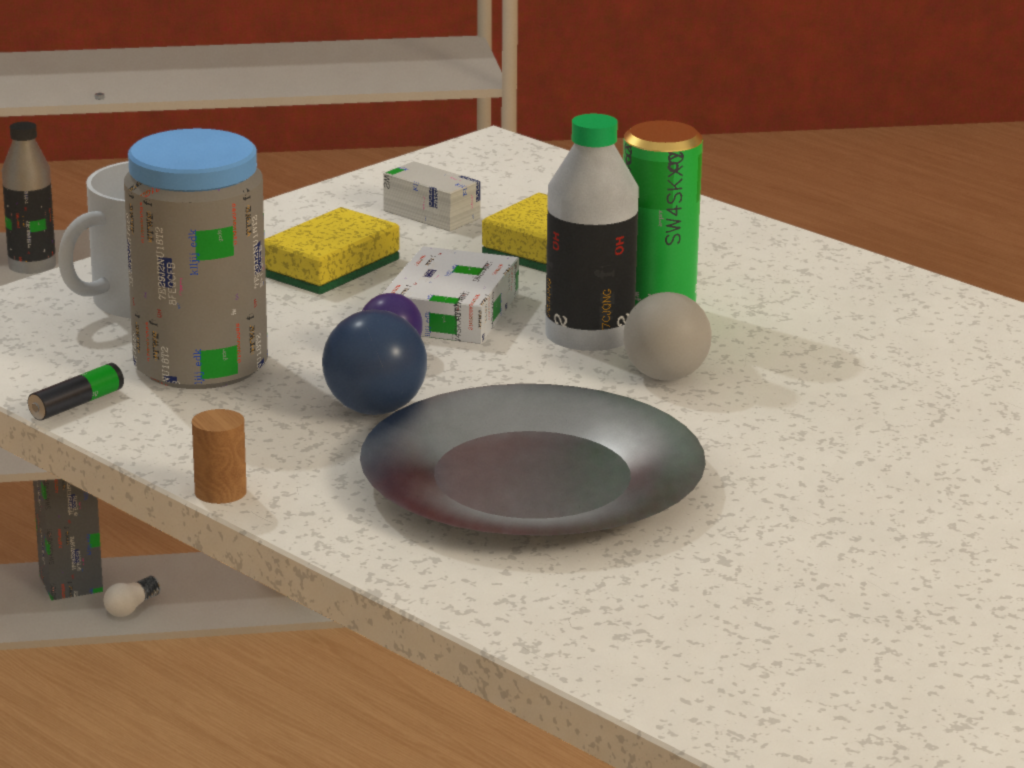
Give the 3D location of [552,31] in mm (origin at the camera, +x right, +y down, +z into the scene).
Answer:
(72, -628, 4894)

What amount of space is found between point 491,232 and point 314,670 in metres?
1.37

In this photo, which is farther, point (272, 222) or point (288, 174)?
point (288, 174)

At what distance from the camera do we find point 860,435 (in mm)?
1727

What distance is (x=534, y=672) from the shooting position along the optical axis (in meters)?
1.46

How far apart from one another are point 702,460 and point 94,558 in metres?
1.85

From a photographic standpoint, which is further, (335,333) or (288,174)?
(288,174)

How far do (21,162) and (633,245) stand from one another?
4.763ft

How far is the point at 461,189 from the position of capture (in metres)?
2.04

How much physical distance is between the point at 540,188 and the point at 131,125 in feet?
9.28

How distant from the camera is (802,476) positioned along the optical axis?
1.67 meters

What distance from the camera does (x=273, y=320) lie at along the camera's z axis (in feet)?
6.18

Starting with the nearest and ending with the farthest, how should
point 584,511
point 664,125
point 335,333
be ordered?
point 584,511
point 335,333
point 664,125

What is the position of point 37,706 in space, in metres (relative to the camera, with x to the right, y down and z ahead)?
(-0.549, 0.373, 3.180)

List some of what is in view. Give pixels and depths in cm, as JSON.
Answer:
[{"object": "plate", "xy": [532, 459], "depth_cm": 168.2}, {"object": "battery", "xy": [75, 391], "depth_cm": 174.3}]

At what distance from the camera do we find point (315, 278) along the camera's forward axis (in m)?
1.92

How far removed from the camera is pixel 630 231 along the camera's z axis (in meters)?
1.82

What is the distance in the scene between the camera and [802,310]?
6.266 ft
